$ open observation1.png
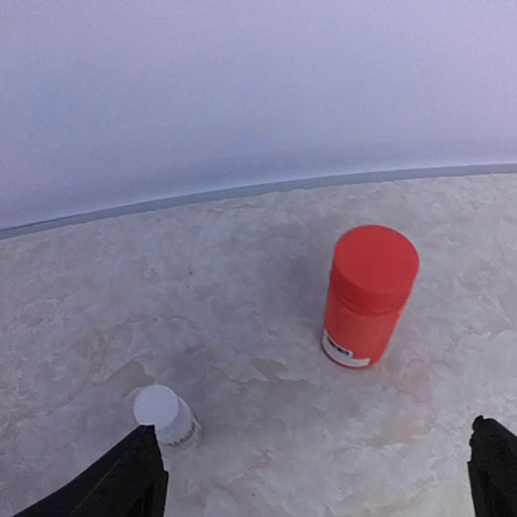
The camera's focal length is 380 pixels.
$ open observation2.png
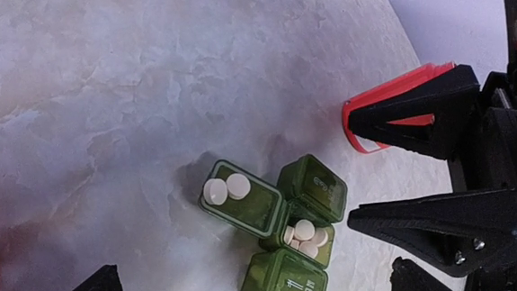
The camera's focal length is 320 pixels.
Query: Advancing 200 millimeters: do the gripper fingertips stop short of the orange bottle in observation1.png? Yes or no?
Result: No.
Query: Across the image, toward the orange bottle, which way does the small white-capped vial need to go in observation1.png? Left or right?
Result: Right.
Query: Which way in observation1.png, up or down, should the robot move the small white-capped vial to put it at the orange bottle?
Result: Up.
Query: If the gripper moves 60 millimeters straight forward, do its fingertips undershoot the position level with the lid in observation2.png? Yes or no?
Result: Yes.
